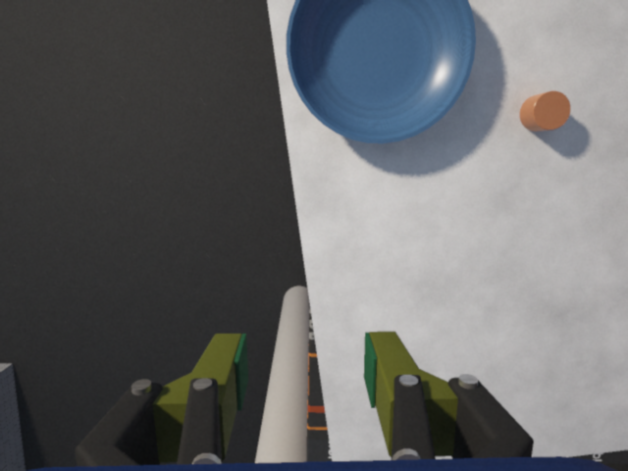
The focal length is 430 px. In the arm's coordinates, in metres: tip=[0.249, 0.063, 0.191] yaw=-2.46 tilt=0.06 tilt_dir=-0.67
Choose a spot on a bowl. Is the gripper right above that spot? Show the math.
Bowl: at (380, 63)
Going straight down, the gripper lands at: (307, 233)
Offset right in the image ≈ 0.057 m
Offset up in the image ≈ 0.132 m
Image right, in the arm's axes = (cos(yaw), sin(yaw)) = (cos(-2.46), sin(-2.46)) = (-0.777, -0.630)
Image up, in the arm's axes = (-sin(yaw), cos(yaw)) = (0.630, -0.777)
Move = offset right × image right + offset up × image up = 0.057 × (-0.777, -0.630) + 0.132 × (0.630, -0.777) = (0.039, -0.138) m
Goal = tip + move = (0.249, 0.063) + (0.039, -0.138) = (0.288, -0.075) m
Length of the move = √(0.039² + (-0.138)²) = 0.143 m
Lined up (within 0.02 m)? 0.143 ≥ 0.02, so no
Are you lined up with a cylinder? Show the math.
Cylinder: at (545, 111)
Going straight down, the gripper lands at: (307, 233)
Offset right in the image ≈ 0.176 m
Offset up in the image ≈ 0.095 m
Image right, in the arm's axes = (cos(yaw), sin(yaw)) = (cos(-2.46), sin(-2.46)) = (-0.777, -0.630)
Image up, in the arm's axes = (-sin(yaw), cos(yaw)) = (0.630, -0.777)
Move = offset right × image right + offset up × image up = 0.176 × (-0.777, -0.630) + 0.095 × (0.630, -0.777) = (-0.077, -0.185) m
Goal = tip + move = (0.249, 0.063) + (-0.077, -0.185) = (0.172, -0.122) m
Length of the move = √((-0.077)² + (-0.185)²) = 0.200 m
Lined up (within 0.02 m)? 0.200 ≥ 0.02, so no
